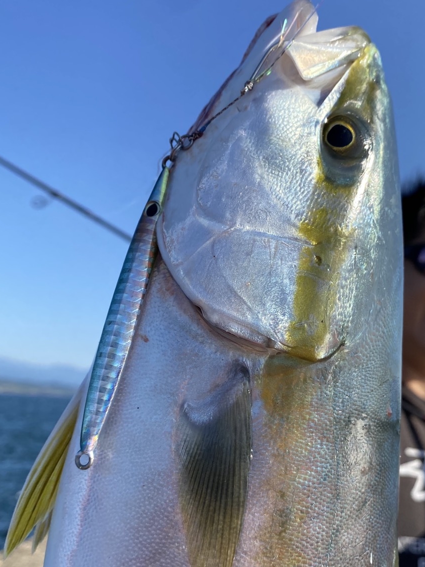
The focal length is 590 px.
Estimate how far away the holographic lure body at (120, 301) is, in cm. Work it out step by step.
Endpoints: (164, 166), (79, 469)
Physical size ≈ 16.0 cm
Apparent size = √((164 − 79)² + (469 − 166)²) = 315 px
Distance from the camera = focal length × physical size / apparent size = 590 × 16.0 / 315 = 30.0 cm
